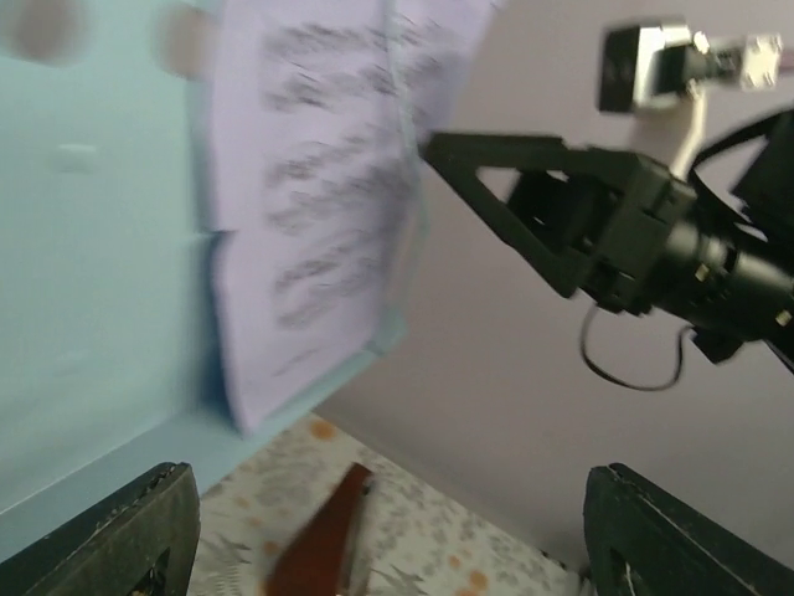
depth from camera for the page About 23.6 cm from the camera.
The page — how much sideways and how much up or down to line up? Slide 3.5 cm to the left and 2.3 cm up.
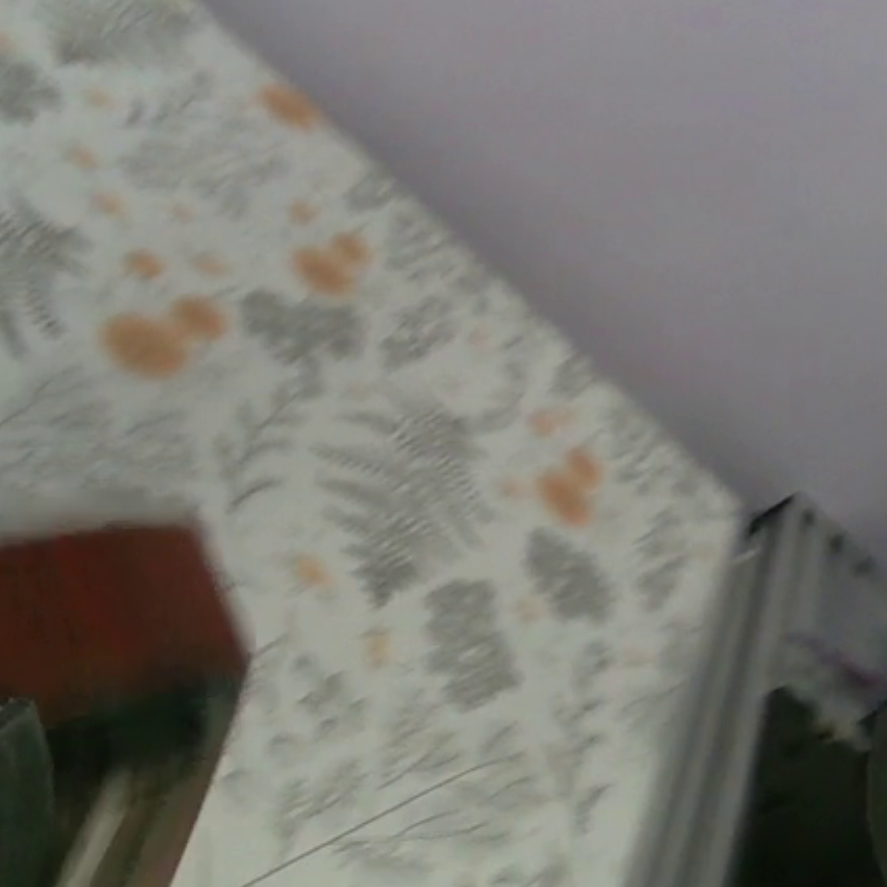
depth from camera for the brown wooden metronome About 11.0 cm from the camera.
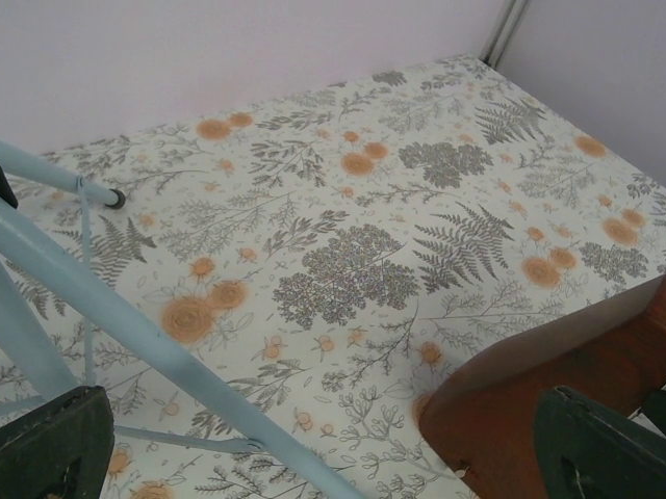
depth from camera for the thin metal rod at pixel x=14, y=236 About 13.8 cm from the camera.
